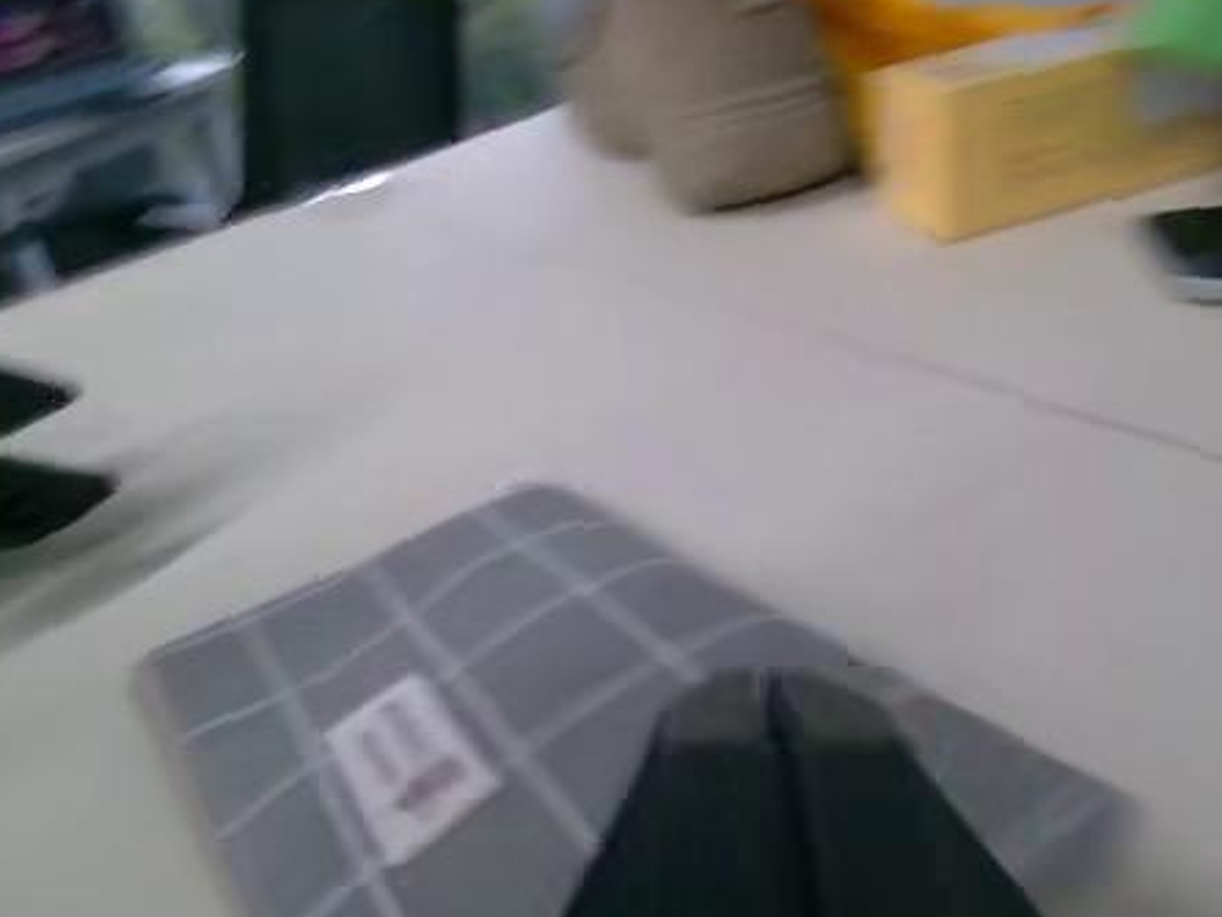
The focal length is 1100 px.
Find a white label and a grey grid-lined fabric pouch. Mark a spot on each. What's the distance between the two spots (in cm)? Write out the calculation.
White label: at (416, 775), depth ≈ 22.4 cm
Grey grid-lined fabric pouch: at (551, 623), depth ≈ 25.7 cm
Offset in the image plane ≈ 4.0 cm
Depth offset = 25.7 - 22.4 = 3.3 cm
Straight-line distance = √(offset in the image plane² + depth offset²) = √(4.0² + 3.3²) = 5.2 cm
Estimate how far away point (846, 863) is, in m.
0.07
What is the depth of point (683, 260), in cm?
48.8
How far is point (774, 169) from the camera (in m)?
0.53
